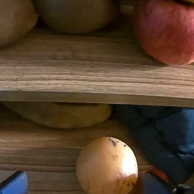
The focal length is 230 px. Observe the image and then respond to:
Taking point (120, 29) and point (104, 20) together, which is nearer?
point (104, 20)

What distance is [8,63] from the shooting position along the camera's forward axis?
0.15 metres

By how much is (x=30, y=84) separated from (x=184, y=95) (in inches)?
4.33

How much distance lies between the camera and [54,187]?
0.546 feet

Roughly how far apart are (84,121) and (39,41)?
0.08 m

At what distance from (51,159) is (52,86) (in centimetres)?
6.9

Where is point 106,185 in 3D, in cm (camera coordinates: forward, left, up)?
(14.9, -0.8, -6.1)

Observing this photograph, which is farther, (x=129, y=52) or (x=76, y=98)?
(x=129, y=52)

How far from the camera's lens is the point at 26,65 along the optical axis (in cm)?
15.5

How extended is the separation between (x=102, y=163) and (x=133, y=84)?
0.192 feet

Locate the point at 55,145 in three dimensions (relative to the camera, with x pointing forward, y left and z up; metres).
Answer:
(0.190, 0.036, -0.042)

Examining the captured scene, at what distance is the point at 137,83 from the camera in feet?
0.52

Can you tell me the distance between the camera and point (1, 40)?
0.15 m

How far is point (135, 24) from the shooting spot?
153 millimetres

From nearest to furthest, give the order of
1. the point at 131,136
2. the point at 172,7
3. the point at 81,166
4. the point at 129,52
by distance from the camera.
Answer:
1. the point at 172,7
2. the point at 81,166
3. the point at 129,52
4. the point at 131,136

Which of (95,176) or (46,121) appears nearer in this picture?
(95,176)

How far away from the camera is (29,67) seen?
15.5 centimetres

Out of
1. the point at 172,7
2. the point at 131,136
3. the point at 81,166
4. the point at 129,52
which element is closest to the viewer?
the point at 172,7

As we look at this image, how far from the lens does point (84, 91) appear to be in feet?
0.49

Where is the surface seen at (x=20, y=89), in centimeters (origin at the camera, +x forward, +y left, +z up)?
(14.4, 5.1, 0.6)

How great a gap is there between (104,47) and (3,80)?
80mm

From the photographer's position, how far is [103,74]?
15.9 centimetres

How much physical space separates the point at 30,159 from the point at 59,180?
0.100 feet
